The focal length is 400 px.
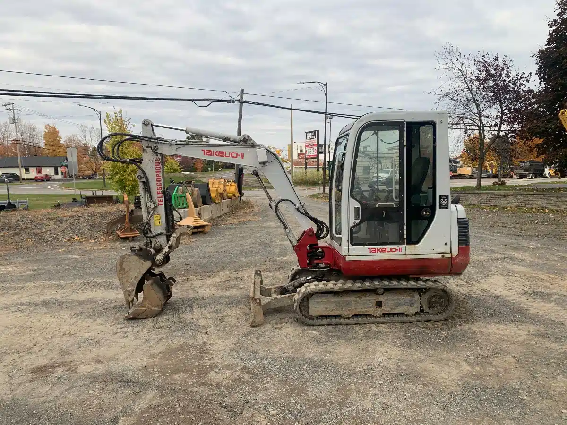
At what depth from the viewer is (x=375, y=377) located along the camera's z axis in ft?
13.2

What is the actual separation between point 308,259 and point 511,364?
279 cm

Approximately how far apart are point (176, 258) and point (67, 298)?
338 cm

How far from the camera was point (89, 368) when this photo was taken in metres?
4.34

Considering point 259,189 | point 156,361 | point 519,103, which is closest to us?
point 156,361

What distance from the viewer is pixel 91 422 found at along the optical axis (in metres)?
3.41

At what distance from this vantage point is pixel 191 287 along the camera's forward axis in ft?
24.3

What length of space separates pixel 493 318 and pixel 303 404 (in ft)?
10.7

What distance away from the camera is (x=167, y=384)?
13.0ft

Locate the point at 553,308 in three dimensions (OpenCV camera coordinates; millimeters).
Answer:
(3929, 1399, 5777)

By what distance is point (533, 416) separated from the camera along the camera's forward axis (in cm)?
333

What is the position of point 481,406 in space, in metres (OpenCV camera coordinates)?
(1.75, 1.71, 3.50)

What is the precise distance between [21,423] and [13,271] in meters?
6.70

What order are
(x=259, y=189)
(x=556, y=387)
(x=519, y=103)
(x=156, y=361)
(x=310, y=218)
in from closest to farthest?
(x=556, y=387) < (x=156, y=361) < (x=310, y=218) < (x=519, y=103) < (x=259, y=189)

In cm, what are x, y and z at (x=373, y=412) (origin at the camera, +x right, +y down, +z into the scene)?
(78, 174, 345)

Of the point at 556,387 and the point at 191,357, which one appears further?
the point at 191,357

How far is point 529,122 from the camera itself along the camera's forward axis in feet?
57.2

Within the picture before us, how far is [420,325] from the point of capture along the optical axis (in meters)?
5.22

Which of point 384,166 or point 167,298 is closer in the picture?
point 384,166

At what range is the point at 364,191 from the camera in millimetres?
5113

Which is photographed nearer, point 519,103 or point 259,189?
point 519,103

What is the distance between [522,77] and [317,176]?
94.7ft

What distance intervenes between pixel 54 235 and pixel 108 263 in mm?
4379
